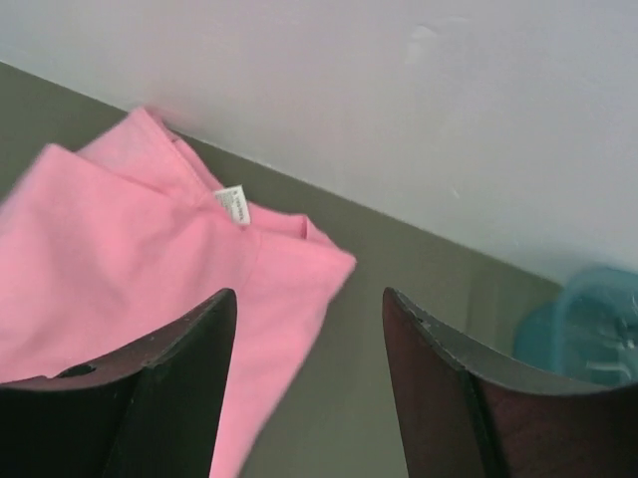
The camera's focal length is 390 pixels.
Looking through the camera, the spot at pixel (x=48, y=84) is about 277 mm away.
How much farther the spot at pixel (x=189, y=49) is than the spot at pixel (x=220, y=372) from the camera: 106 mm.
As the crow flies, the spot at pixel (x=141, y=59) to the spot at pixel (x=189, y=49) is 40 mm.
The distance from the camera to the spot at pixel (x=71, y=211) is 253 mm.
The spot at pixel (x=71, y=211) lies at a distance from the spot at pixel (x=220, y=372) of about 196 mm.
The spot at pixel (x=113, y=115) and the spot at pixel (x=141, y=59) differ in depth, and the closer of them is the spot at pixel (x=141, y=59).
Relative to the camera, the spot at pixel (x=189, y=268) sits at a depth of 276 mm.
